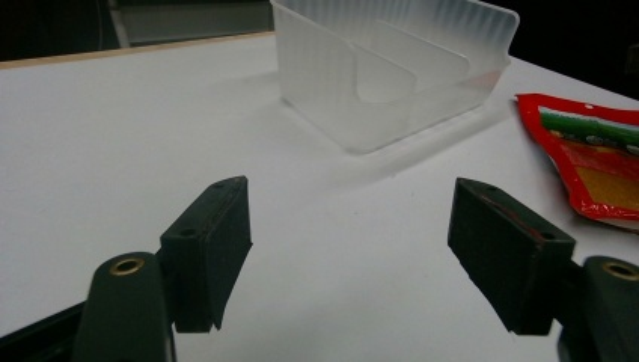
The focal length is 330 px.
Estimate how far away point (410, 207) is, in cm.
24.1
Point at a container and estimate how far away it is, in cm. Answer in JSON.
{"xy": [391, 64], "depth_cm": 27.6}
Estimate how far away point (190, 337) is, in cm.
15.9
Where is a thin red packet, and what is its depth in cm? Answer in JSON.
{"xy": [583, 131], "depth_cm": 33.7}
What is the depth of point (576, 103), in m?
0.375
